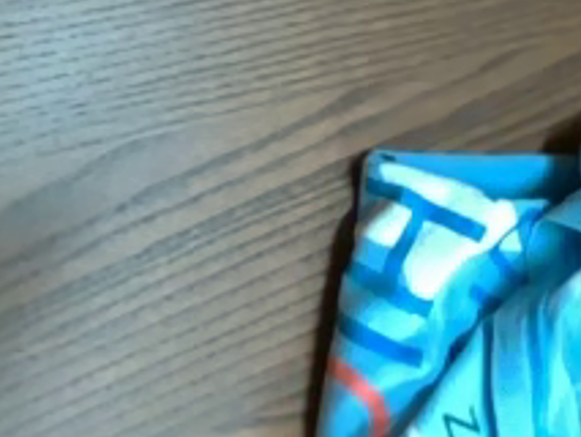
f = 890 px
For this photo, is point [535, 318] or point [525, 83] closer to the camera? Reply in plain English. That's point [535, 318].
Compared to point [124, 348], how much farther from the lens is point [552, 170]? Reply in plain English. Around 6 cm, I think.
Which object has the greater depth, point [88, 28] or point [527, 170]? Reply in plain English. The more distant is point [527, 170].
Depth to point [402, 372], please. Reply in plain English. Depth: 35 cm.
Can you estimate how far point [525, 83] is from point [88, 28]? Reply in plain English. Just about 20 cm.
